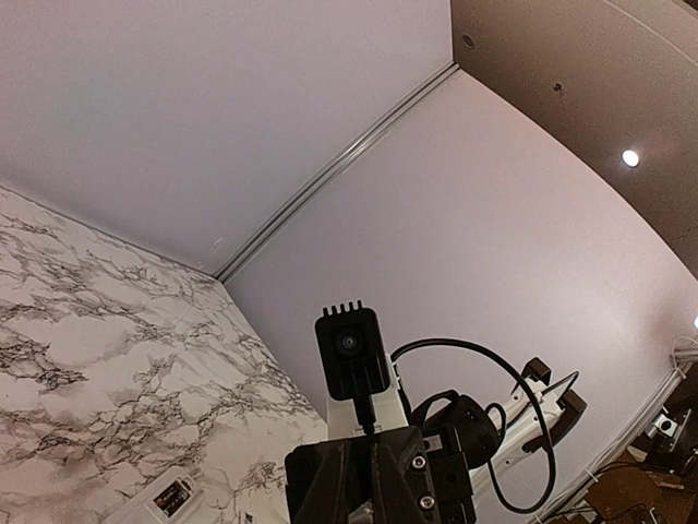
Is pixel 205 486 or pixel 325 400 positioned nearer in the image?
pixel 205 486

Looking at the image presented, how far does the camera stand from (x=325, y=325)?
204 mm

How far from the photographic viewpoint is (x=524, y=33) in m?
1.01

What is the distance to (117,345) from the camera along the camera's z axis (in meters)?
0.40

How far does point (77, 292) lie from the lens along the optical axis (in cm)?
40.0

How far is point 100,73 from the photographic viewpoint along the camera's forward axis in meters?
0.40

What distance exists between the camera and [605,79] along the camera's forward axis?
2.778 ft

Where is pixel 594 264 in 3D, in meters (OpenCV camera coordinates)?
(0.587, -0.012, 0.774)

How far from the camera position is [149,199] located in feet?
2.11

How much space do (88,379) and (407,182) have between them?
0.83m

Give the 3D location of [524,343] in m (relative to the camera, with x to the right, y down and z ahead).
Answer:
(0.387, 0.168, 0.775)

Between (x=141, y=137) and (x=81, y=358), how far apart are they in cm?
39.2

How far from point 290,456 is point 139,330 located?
1.317ft

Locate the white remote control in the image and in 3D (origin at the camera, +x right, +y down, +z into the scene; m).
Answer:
(161,504), at (-0.189, 0.229, 0.275)

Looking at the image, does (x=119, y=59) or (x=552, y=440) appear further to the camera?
(x=119, y=59)

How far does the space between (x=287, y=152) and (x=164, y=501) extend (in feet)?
2.48

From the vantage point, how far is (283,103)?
0.71 metres

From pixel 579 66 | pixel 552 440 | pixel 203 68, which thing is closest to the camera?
pixel 552 440
